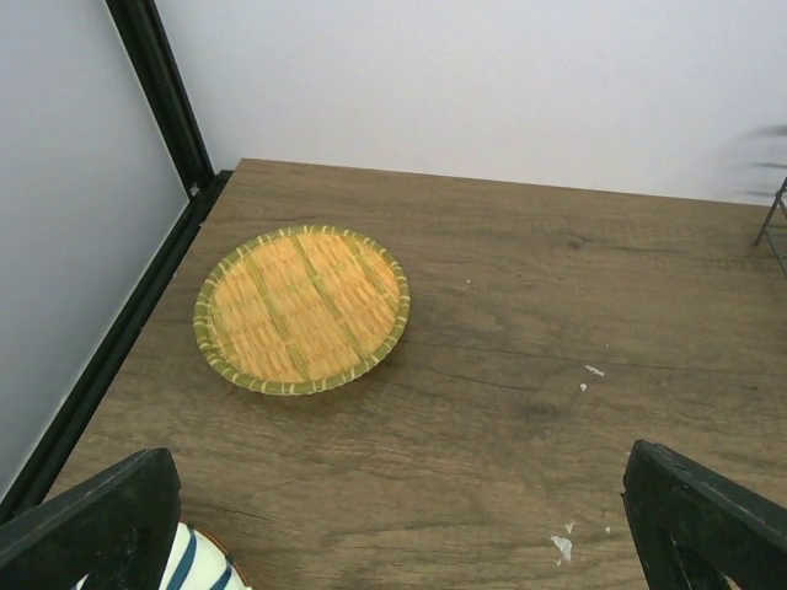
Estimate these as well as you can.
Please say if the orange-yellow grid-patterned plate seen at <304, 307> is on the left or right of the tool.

Left.

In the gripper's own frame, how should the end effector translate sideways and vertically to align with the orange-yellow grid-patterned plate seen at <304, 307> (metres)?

Move the gripper 0.082 metres to the left and 0.111 metres down.

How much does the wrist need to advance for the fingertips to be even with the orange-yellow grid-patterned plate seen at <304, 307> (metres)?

The orange-yellow grid-patterned plate seen at <304, 307>: 0.304 metres.

